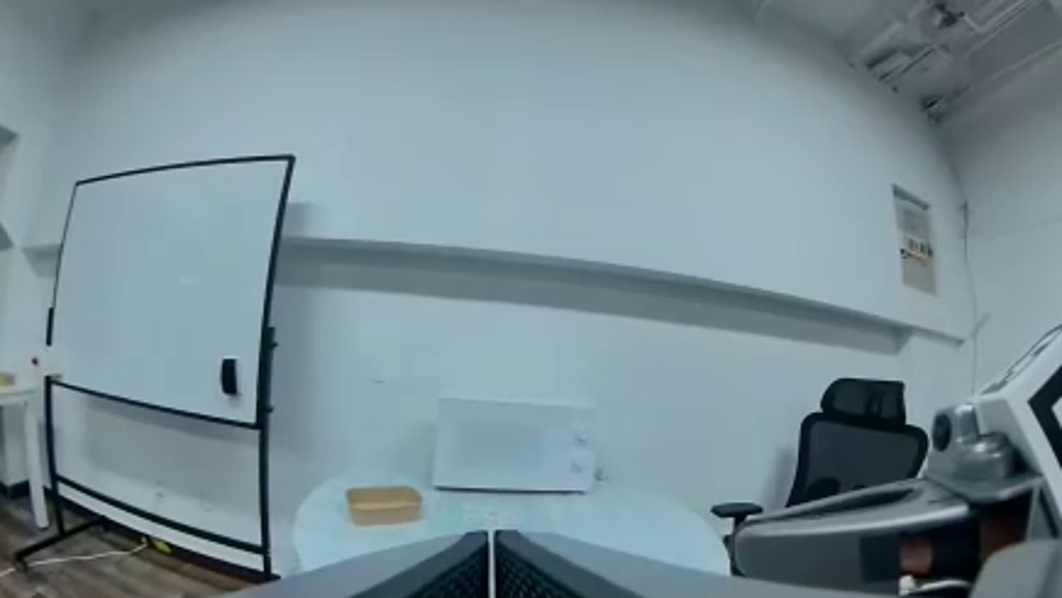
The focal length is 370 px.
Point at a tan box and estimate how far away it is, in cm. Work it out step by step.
Pixel: (372, 506)
Opposite edges: (347, 506), (421, 506)
Span in the image = 421 − 347 = 74 px
Physical span ≈ 15.9 cm
Depth = focal length × physical span / span in the image = 370 × 15.9 / 74 = 79.5 cm
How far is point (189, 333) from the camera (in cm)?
105.4
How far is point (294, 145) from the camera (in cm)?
120.5
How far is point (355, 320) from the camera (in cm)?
134.8
